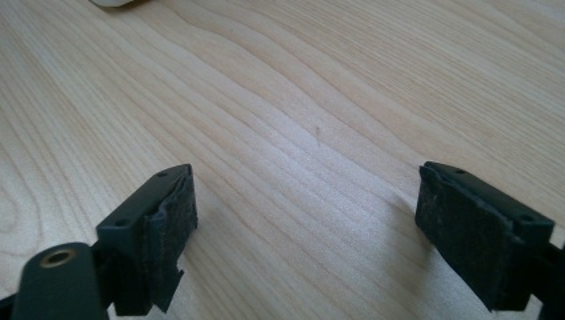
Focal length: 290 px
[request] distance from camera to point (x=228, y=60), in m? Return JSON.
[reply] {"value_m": 0.139}
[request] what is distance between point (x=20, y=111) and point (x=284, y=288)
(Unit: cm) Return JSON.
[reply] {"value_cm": 13.4}
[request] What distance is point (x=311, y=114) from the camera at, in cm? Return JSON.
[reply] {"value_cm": 12.4}
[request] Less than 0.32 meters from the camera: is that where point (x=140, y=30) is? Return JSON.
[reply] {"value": true}
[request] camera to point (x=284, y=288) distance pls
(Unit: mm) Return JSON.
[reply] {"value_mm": 91}
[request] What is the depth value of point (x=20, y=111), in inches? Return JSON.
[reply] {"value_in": 4.9}
